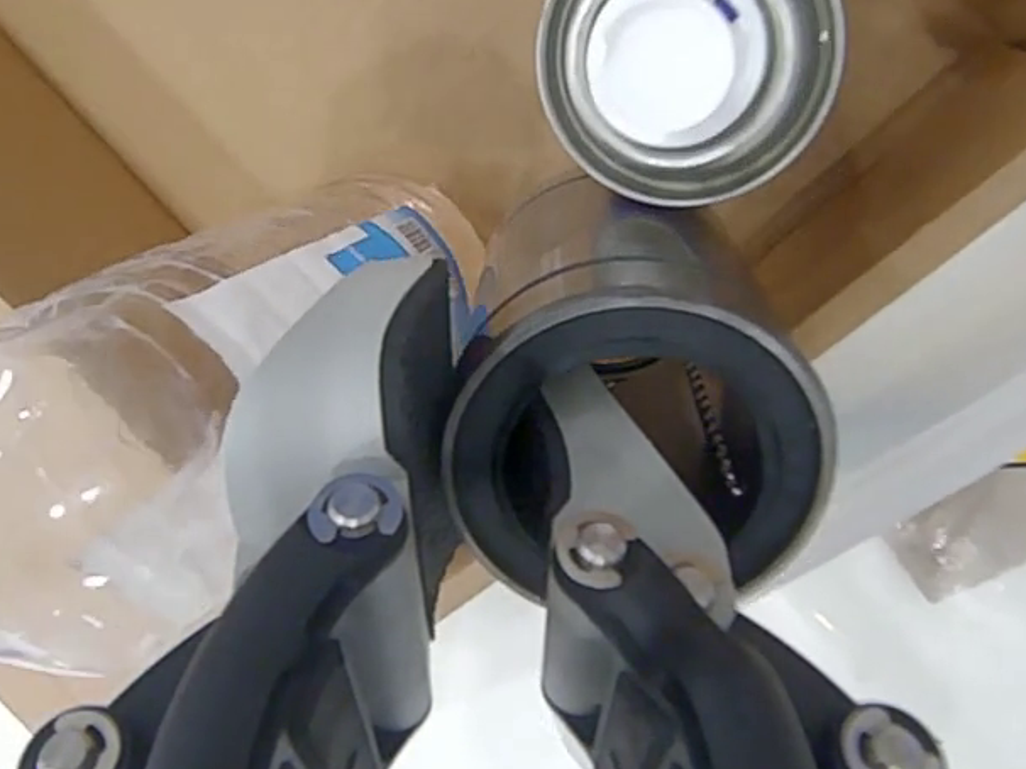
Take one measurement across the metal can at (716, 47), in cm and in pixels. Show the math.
Actual size ≈ 4.1 cm
Edges: (537, 47), (843, 47)
Size in the image = 843 − 537 = 306 px
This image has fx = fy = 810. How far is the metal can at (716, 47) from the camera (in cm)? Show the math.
Distance = focal length × actual size ÷ size in the image = 810 × 4.1 ÷ 306 = 10.9 cm
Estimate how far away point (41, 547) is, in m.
0.12
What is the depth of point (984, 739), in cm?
24.0
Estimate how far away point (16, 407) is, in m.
0.11
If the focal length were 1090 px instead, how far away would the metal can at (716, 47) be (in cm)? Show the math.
Distance = focal length × actual size ÷ size in the image = 1090 × 4.1 ÷ 306 = 14.6 cm
